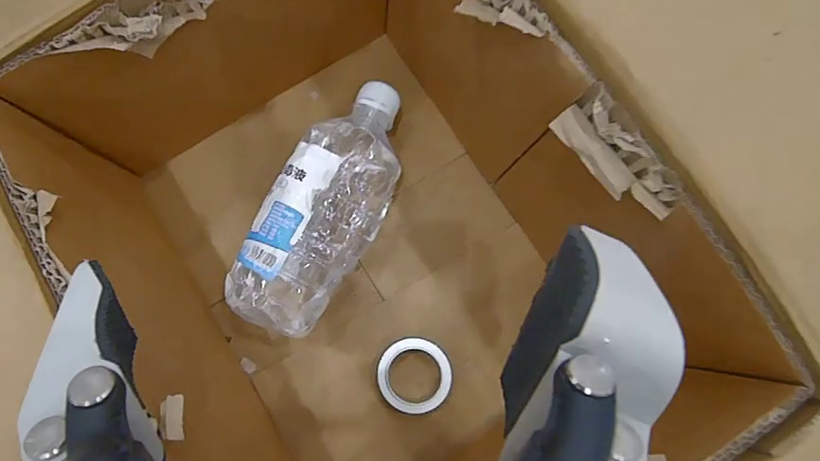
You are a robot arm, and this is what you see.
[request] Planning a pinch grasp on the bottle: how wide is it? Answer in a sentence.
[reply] The span of the bottle from edge to edge is 7.6 cm.
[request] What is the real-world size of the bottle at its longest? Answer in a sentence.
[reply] At full length, the bottle measures close to 17.7 cm.
